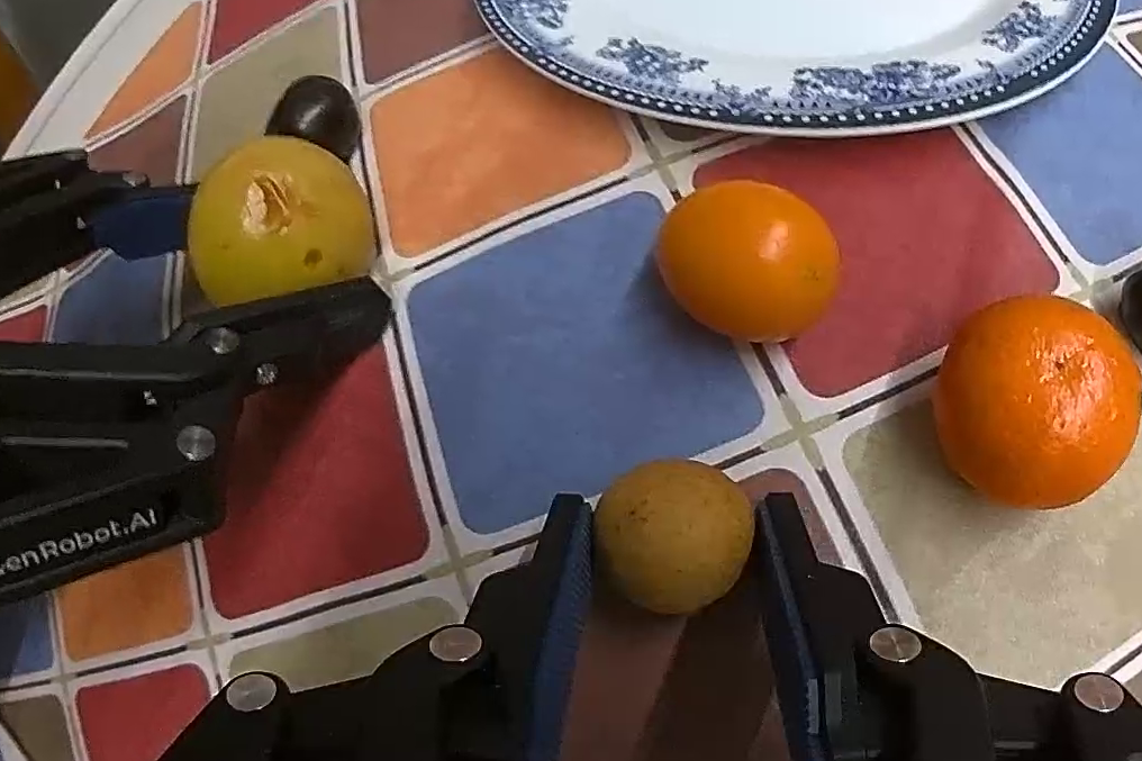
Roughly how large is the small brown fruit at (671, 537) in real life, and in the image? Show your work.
True span ~ 2.6 cm
Edge pixels: (595, 537), (753, 537)
Span in pixels = 753 - 595 = 158 px
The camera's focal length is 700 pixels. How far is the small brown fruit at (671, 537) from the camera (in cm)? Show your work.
Depth = focal length * true span / span in pixels = 700 * 2.6 / 158 = 11.5 cm
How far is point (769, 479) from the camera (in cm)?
13.5
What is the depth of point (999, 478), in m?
0.108
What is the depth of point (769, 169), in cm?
16.7
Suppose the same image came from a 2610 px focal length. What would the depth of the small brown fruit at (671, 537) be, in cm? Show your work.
Depth = focal length * true span / span in pixels = 2610 * 2.6 / 158 = 42.9 cm
